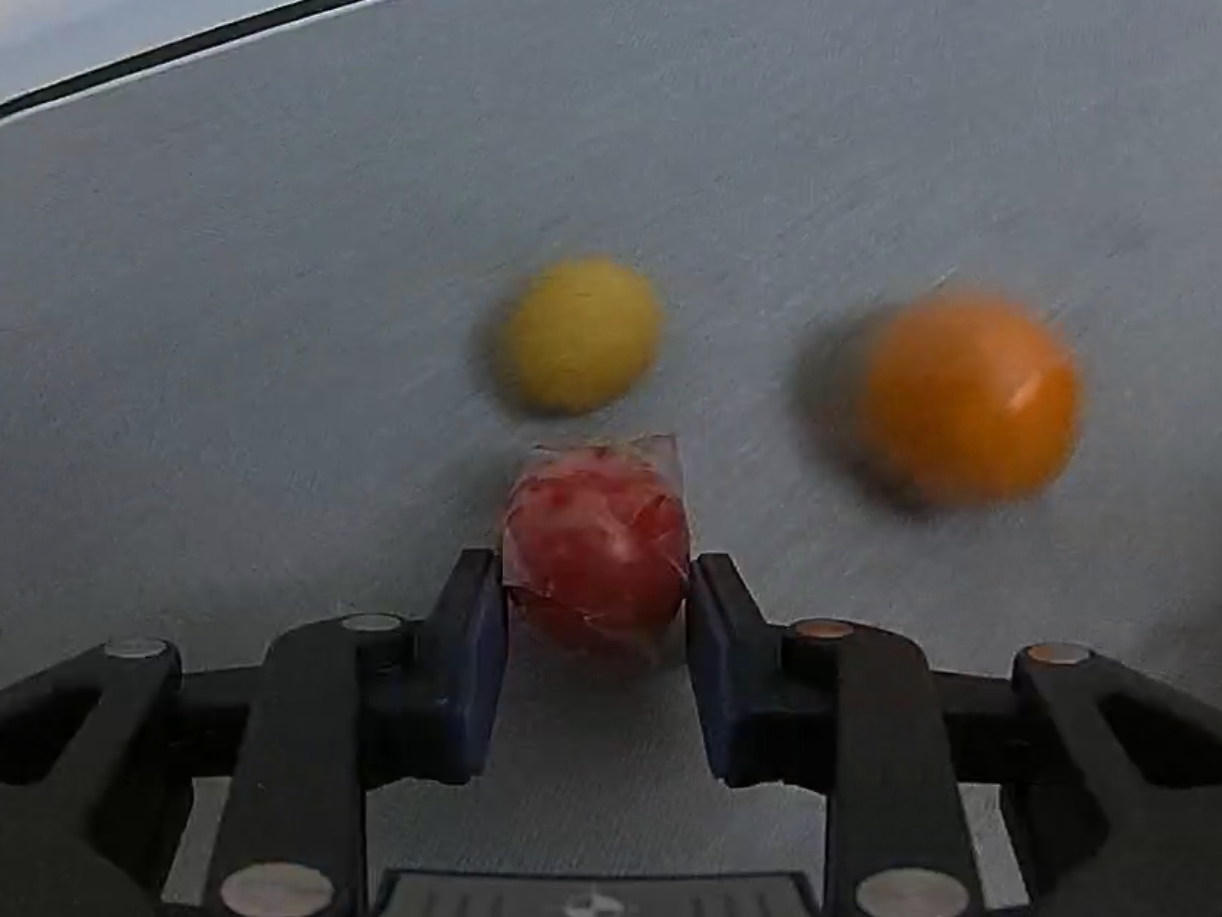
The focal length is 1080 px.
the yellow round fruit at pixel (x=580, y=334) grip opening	3cm
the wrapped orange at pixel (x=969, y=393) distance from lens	17cm
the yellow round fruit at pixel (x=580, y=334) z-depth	18cm
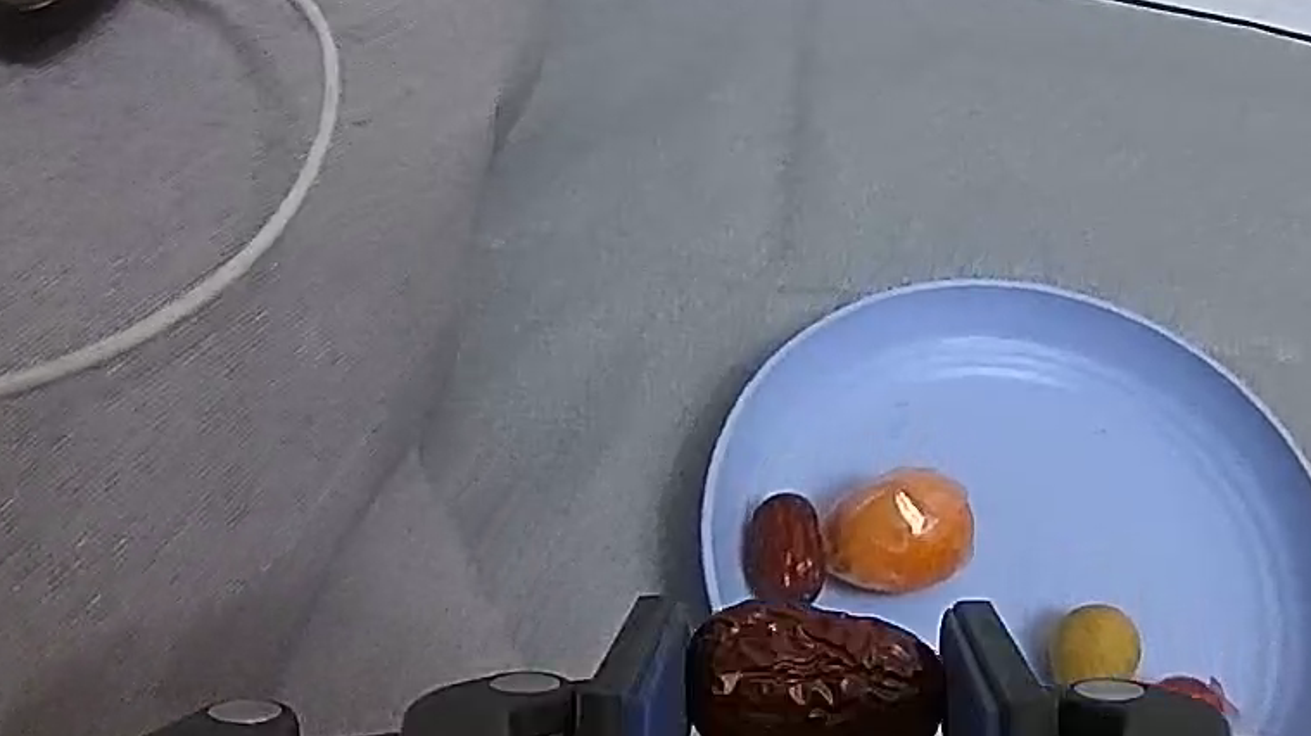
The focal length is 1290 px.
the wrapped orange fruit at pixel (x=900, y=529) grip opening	4cm
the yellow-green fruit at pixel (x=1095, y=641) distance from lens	34cm
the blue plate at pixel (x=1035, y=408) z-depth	41cm
